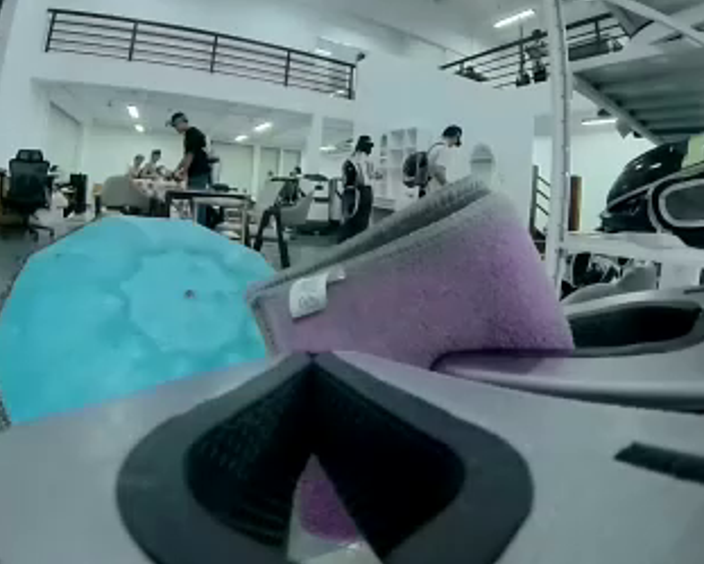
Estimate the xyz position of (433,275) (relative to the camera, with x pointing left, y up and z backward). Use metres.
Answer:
(-0.027, 0.002, -0.114)

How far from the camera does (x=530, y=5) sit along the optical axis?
638.4 centimetres

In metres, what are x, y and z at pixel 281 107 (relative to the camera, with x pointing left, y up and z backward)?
(1.298, 3.267, -5.767)

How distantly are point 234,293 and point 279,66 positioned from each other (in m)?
6.274

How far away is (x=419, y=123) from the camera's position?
4.901 m

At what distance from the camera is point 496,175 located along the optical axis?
4119 millimetres

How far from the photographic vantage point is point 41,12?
2.915 metres

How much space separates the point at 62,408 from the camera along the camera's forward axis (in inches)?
21.72

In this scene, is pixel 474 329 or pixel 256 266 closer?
pixel 474 329

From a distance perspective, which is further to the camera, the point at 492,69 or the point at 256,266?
the point at 492,69

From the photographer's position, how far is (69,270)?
0.685 metres

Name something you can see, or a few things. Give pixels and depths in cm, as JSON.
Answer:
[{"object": "purple cloth", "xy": [449, 288], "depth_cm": 11.4}]

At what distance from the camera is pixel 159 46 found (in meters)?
4.372

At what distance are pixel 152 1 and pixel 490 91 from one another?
19.374 feet

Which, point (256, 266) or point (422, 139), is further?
point (422, 139)

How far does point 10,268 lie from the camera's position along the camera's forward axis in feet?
6.389

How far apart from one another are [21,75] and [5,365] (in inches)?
224.25

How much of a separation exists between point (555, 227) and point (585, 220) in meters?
5.920
